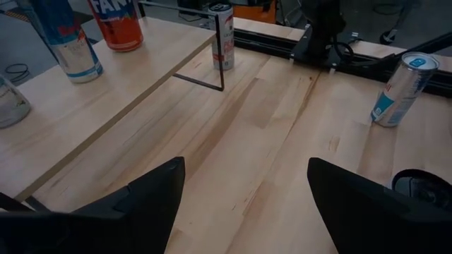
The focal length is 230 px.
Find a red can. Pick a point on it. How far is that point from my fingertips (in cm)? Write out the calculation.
Where the fingertips would meet: pixel (248, 169), depth ≈ 11.0 cm
Red can: pixel (115, 13), depth ≈ 35.1 cm
Forward = object depth - fingertip depth = 35.1 - 11.0 = 24.1 cm
Right of the fingertips ≈ -18.4 cm
Down from the fingertips ≈ -19.8 cm
Total distance = √(forward² + right² + down²) = √(24.1² + (-18.4)² + (-19.8)²) = 36.2 cm
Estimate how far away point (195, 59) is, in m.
0.661
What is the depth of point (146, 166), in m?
0.419
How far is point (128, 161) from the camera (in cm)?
42.9
